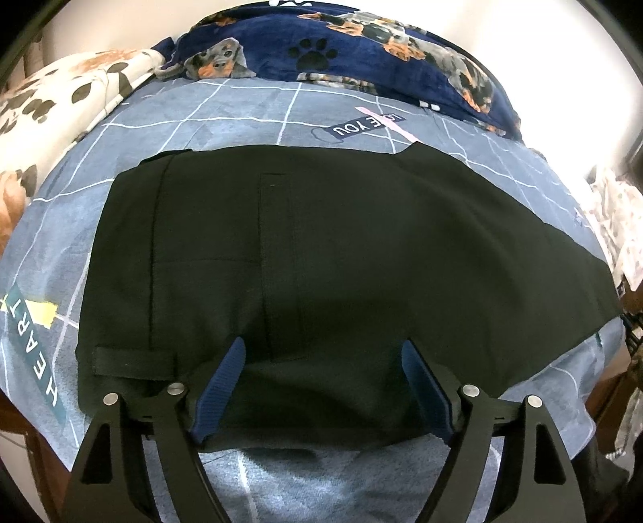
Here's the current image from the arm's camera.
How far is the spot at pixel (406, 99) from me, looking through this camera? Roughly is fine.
About 14 inches.
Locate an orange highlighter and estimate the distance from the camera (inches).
I can't find the orange highlighter in this picture.
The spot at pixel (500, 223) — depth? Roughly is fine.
About 7 inches.
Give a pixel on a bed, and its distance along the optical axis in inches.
(241, 109), 10 inches
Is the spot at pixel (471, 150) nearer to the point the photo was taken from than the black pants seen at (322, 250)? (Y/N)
N.
